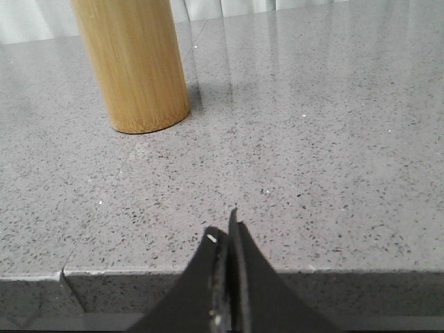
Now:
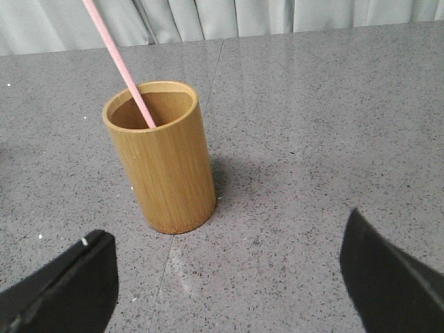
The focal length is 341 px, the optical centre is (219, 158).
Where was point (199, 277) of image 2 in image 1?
[165, 159]
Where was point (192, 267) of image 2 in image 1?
[158, 153]
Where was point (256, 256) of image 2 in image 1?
[229, 140]
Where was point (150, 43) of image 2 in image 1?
hidden
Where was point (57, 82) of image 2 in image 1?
[41, 55]
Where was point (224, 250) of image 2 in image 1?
[195, 139]
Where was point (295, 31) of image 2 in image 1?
[278, 9]
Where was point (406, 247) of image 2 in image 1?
[393, 119]
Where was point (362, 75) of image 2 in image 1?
[343, 25]
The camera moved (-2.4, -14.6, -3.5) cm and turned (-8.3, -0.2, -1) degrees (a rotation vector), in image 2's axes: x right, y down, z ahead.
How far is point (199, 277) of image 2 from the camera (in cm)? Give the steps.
In image 1: (165, 159)
Lens distortion: small
Corrected for the turn = (165, 159) rotated by (8.3, 0.2, 1) degrees = (166, 108)
Shift in y = 108 - 277 = -169 px
Pixels from centre = 108 - 158 = -50 px
Depth = (focal length * move down - pixels from centre * move ahead) / shift = (341 * (-14.6) - (-50) * (-3.5)) / (-169) = (-4978.6 - 175) / (-169) = -5153.6 / (-169) = 30.5 cm
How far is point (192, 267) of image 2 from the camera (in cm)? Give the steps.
In image 1: (158, 153)
Lens distortion: small
Corrected for the turn = (158, 153) rotated by (8.3, 0.2, 1) degrees = (159, 102)
Shift in y = 102 - 267 = -165 px
Pixels from centre = 102 - 158 = -56 px
Depth = (focal length * move down - pixels from centre * move ahead) / shift = (341 * (-14.6) - (-56) * (-3.5)) / (-165) = (-4978.6 - 196) / (-165) = -5174.6 / (-165) = 31.4 cm
